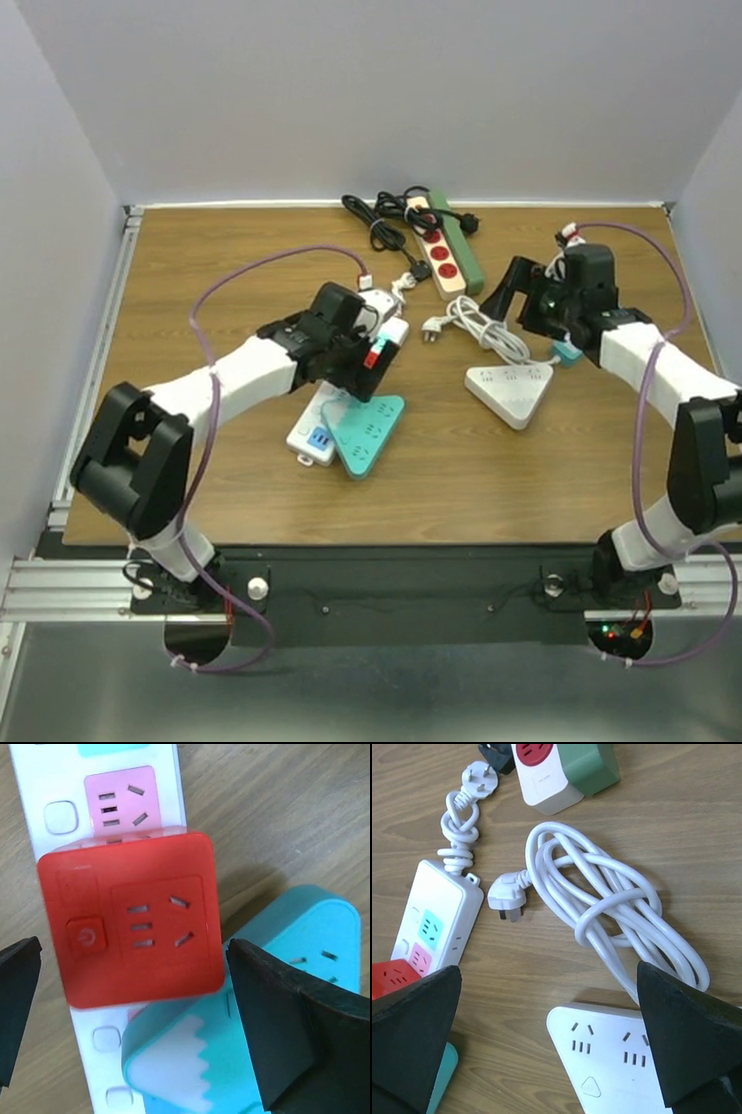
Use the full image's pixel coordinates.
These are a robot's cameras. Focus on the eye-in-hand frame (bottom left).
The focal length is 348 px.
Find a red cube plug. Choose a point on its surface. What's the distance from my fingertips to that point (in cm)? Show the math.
Where the fingertips would meet: pixel (133, 944), depth ≈ 14.9 cm
Red cube plug: pixel (132, 919), depth ≈ 11.8 cm
Ahead = object depth − fingertip depth = 11.8 − 14.9 = -3.1 cm
Right of the fingertips ≈ 0.1 cm
Down from the fingertips ≈ -1.2 cm
Straight-line distance = √(ahead² + right² + down²) = √((-3.1)² + 0.1² + (-1.2)²) = 3.3 cm
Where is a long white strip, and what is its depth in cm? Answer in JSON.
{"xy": [52, 778], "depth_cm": 16.3}
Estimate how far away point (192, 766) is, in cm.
18.8
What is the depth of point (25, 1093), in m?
0.25
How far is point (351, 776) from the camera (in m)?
0.19
